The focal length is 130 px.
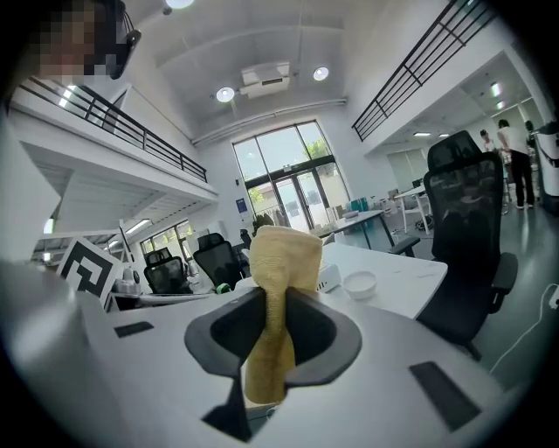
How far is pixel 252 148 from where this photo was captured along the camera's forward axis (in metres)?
4.512

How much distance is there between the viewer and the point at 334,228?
1.408 m

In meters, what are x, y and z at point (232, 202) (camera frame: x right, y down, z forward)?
(-1.521, -0.657, 4.256)

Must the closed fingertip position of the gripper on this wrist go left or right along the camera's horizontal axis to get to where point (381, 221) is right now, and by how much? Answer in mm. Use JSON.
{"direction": "right", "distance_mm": 1297}

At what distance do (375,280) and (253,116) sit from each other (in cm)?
531.0

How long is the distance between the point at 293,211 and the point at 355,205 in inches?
78.17

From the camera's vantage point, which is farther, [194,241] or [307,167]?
[307,167]

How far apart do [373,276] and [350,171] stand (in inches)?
191.56

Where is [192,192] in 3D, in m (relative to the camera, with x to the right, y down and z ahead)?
(-2.105, -0.719, 2.881)

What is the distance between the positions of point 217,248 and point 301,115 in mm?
5419

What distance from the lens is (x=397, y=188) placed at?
4.051 m

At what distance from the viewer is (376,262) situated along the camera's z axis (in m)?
0.453

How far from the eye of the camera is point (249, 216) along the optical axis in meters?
4.234

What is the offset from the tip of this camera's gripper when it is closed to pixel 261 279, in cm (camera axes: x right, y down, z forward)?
(-0.6, -0.8, -0.8)

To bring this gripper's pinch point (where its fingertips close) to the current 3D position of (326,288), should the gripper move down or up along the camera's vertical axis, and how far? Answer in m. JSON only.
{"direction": "down", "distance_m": 0.164}

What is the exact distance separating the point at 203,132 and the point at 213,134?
1.584 feet

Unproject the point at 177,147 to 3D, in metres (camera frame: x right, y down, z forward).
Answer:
(-2.932, -2.180, 3.002)

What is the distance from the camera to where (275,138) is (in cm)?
450.4

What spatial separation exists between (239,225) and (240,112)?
406.6cm

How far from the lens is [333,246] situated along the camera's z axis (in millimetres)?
812

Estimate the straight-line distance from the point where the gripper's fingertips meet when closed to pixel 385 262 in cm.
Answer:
53.9

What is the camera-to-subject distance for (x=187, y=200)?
378.0 centimetres

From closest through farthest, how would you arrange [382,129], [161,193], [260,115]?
[161,193]
[382,129]
[260,115]

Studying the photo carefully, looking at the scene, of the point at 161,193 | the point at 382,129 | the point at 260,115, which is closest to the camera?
the point at 161,193

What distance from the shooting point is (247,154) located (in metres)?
4.509

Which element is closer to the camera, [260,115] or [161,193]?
[161,193]

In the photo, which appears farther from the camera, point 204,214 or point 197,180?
point 204,214
